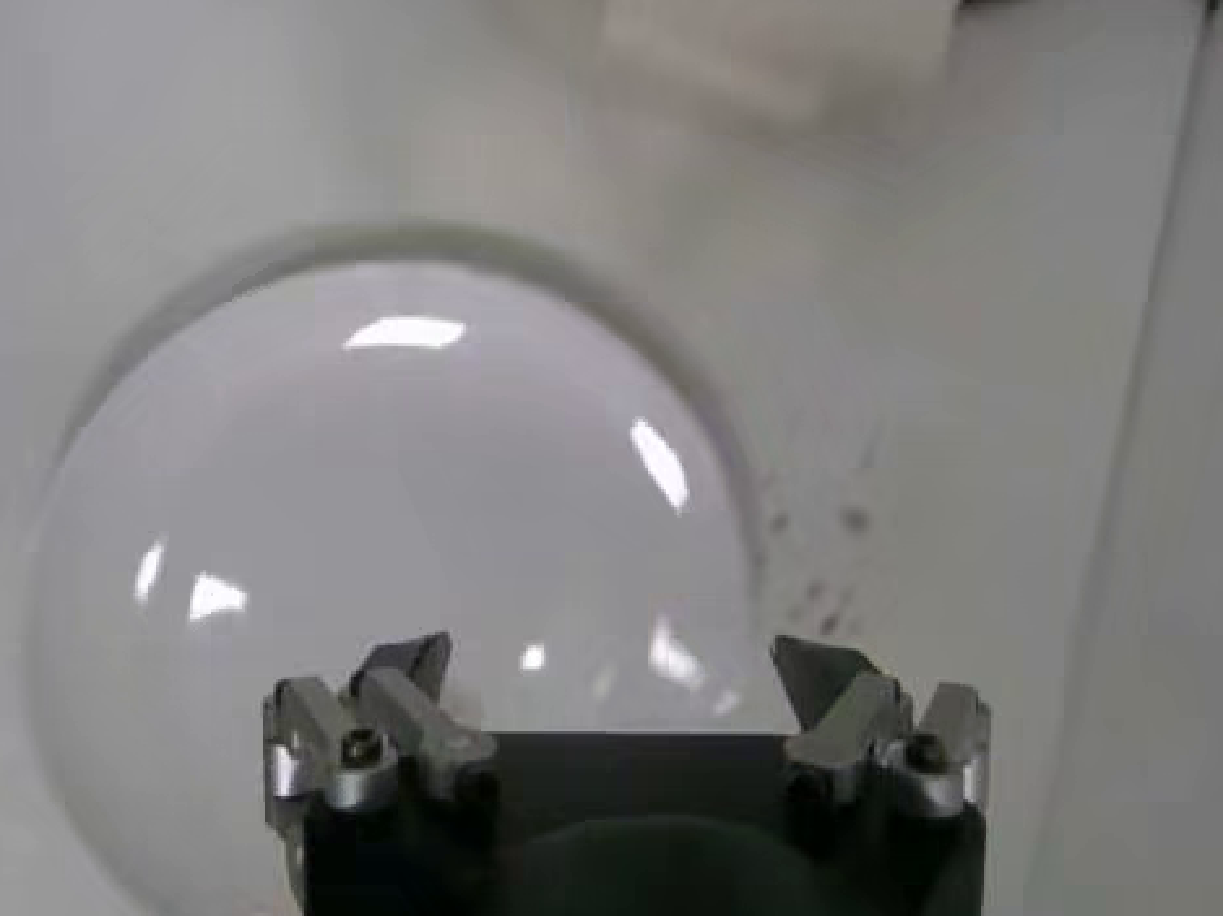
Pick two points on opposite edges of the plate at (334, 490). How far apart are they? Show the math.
True size ≈ 31.1 cm
Edges: (32, 674), (717, 441)
Size in the image = √((717 - 32)² + (674 - 441)²) = 724 px
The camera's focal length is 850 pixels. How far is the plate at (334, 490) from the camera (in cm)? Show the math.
Depth = focal length · true size / size in the image = 850 · 31.1 / 724 = 36.5 cm
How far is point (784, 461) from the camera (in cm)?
42.8
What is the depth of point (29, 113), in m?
0.356
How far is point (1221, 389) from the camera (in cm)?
41.8
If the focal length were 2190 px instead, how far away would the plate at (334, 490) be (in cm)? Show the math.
Depth = focal length · true size / size in the image = 2190 · 31.1 / 724 = 94.1 cm
